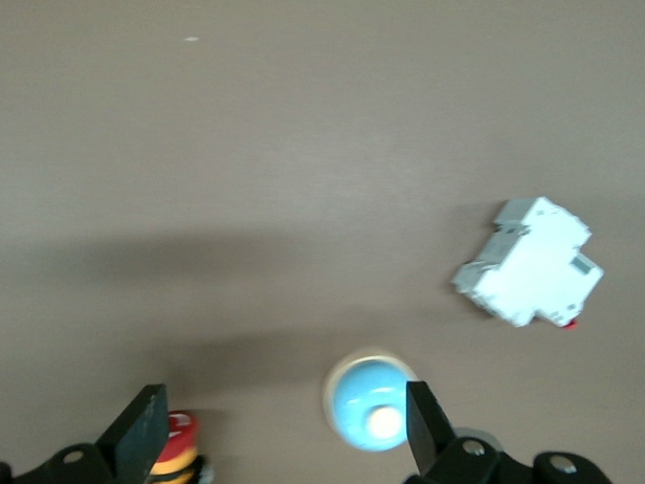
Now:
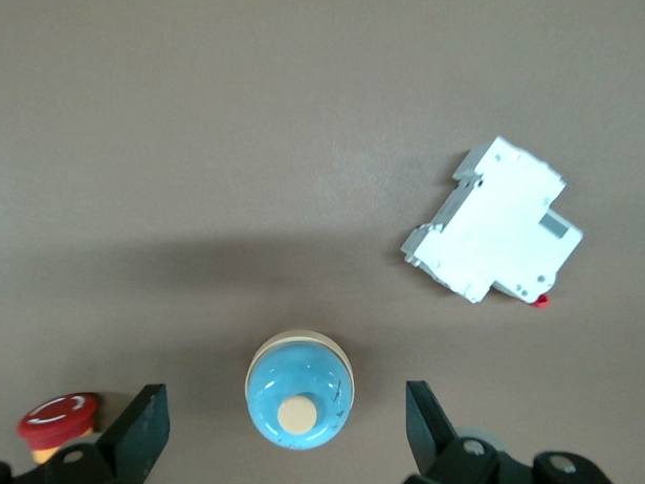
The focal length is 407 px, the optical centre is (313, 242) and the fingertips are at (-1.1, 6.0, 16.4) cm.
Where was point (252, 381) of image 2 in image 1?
[338, 395]
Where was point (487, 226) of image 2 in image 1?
[531, 266]
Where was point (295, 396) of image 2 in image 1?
[378, 408]
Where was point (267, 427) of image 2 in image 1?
[353, 433]
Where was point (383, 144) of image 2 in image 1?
[432, 189]
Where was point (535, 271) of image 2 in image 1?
[566, 301]
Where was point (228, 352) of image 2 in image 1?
[308, 368]
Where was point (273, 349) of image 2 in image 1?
[352, 368]
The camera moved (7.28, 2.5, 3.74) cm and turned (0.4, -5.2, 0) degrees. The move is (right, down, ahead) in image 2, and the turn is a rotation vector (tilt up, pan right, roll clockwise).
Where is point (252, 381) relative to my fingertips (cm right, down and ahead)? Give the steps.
Same point in image 1: (338, 395)
Lens distortion: small
With the camera's turn undone = (338, 395) rotated by (-0.4, 5.2, 0) degrees = (376, 400)
Parallax in x = 376 - 252 = 124 px
Pixels from centre = 376 - 313 = 63 px
Depth = (focal length × move right - pixels from centre × move ahead) / parallax = (407 × 7.28 - 63 × 3.74) / 124 = (2962.96 - 235.62) / 124 = 2727.34 / 124 = 22.0 cm
Right of the camera = (x - centre x) × depth / focal length = (252 - 313) × 22.0 / 407 = -3.3 cm
Down from the camera = (y - centre y) × depth / focal length = (381 - 242) × 22.0 / 407 = 7.5 cm
Offset = (right, down, depth) - fingertips = (-3.3, 7.5, 22.0) - (-1.1, 6.0, 16.4) = (-2.2, 1.5, 5.6) cm
Between the fingers? no
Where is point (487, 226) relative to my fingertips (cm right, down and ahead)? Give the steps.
Same point in image 1: (531, 266)
Lens distortion: small
With the camera's turn undone = (531, 266) rotated by (-0.4, 5.2, 0) degrees = (581, 270)
Parallax in x = 581 - 487 = 94 px
Pixels from centre = 581 - 313 = 268 px
Depth = (focal length × move right - pixels from centre × move ahead) / parallax = (407 × 7.28 - 268 × 3.74) / 94 = (2962.96 - 1002.32) / 94 = 1960.64 / 94 = 20.9 cm
Right of the camera = (x - centre x) × depth / focal length = (487 - 313) × 20.9 / 407 = 8.9 cm
Down from the camera = (y - centre y) × depth / focal length = (226 - 242) × 20.9 / 407 = -0.8 cm
Offset = (right, down, depth) - fingertips = (8.9, -0.8, 20.9) - (-1.1, 6.0, 16.4) = (10.0, -6.8, 4.5) cm
Between the fingers? no
